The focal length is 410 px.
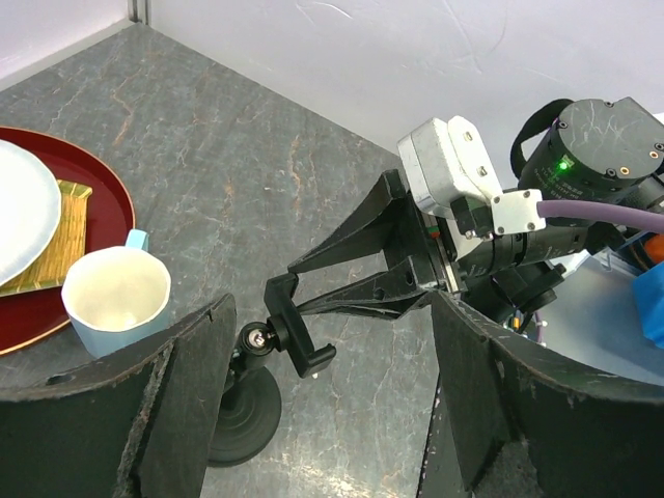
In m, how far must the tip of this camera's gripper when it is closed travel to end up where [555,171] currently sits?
0.153

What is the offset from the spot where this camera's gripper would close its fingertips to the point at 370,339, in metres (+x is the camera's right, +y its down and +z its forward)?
(0.044, 0.096, 0.374)

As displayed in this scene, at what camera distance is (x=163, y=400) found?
87mm

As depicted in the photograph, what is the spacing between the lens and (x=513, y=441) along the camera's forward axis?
80 mm

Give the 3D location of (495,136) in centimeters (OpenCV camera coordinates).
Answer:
(28.4, -20.6, 73.1)

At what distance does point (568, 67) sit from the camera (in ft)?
2.054

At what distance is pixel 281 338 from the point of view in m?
0.284

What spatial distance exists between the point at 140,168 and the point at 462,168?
1.649 feet

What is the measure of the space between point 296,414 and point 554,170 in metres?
0.352

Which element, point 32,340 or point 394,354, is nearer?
point 32,340

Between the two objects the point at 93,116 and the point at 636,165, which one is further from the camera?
the point at 93,116

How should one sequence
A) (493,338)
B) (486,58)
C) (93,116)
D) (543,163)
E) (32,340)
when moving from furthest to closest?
(486,58) → (93,116) → (32,340) → (543,163) → (493,338)

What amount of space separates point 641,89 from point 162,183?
0.726m

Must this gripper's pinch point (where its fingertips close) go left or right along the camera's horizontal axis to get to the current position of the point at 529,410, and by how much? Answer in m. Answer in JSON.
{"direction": "right", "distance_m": 0.036}

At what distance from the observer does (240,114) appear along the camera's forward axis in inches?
27.15

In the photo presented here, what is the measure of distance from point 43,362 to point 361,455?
0.334 meters

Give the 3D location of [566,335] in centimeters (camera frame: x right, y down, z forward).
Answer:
(36.6, 13.6, 64.5)

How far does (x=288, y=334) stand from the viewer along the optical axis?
28.7 cm

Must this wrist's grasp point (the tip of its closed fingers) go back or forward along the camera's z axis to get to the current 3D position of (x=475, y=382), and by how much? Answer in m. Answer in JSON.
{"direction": "back", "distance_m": 0.048}

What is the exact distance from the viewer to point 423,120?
751 millimetres

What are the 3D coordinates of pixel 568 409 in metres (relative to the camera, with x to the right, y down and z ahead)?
(0.035, 0.024, 0.061)

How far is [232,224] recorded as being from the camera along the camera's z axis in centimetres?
55.5

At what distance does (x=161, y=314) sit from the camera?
1.143ft

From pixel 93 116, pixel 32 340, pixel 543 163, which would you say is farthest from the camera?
pixel 93 116

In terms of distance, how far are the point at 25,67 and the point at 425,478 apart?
777mm

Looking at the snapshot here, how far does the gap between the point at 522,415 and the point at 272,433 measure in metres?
0.383

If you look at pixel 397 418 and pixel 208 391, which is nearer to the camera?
pixel 208 391
